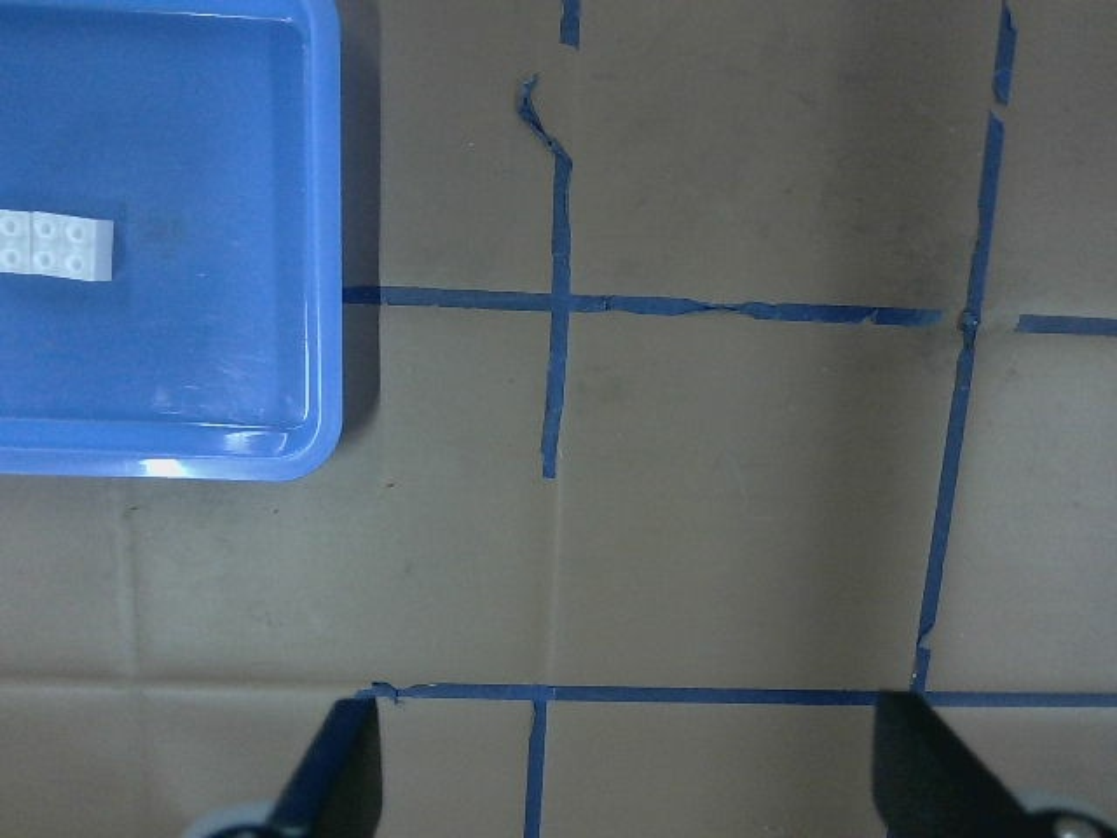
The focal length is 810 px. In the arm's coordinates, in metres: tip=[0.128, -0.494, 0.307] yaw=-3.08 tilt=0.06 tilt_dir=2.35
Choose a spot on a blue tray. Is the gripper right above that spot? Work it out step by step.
Blue tray: pixel (180, 121)
Spot straight below the gripper: (563, 445)
Error right in the picture ~ -0.201 m
Error up in the picture ~ 0.180 m
Picture right, in the arm's axes = (cos(yaw), sin(yaw)) = (cos(-3.08), sin(-3.08)) = (-0.998, -0.062)
Picture up, in the arm's axes = (-sin(yaw), cos(yaw)) = (0.062, -0.998)
Move = error right * picture right + error up * picture up = -0.201 * (-0.998, -0.062) + 0.180 * (0.062, -0.998) = (0.212, -0.167) m
Goal = tip + move = (0.128, -0.494) + (0.212, -0.167) = (0.340, -0.661) m
Distance to move = sqrt(0.212**2 + (-0.167)**2) = 0.270 m
Lined up (within 0.02 m)? 0.270 >= 0.02, so no
